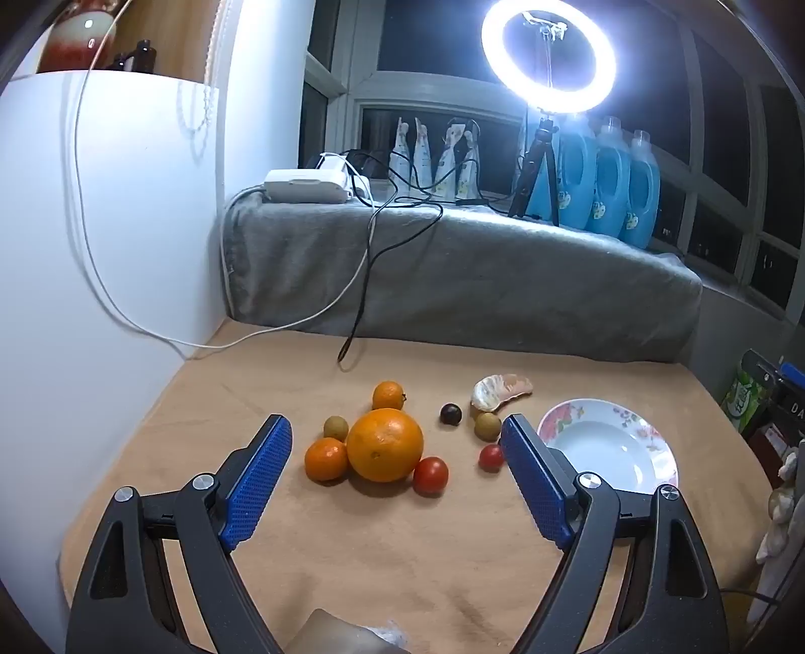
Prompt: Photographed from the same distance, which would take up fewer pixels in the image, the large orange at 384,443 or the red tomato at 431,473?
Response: the red tomato

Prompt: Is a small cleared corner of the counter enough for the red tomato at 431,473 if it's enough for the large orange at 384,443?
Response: yes

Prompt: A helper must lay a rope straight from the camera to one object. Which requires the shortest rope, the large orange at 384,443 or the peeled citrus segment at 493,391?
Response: the large orange

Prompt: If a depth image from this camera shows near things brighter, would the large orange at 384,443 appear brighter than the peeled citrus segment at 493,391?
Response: yes

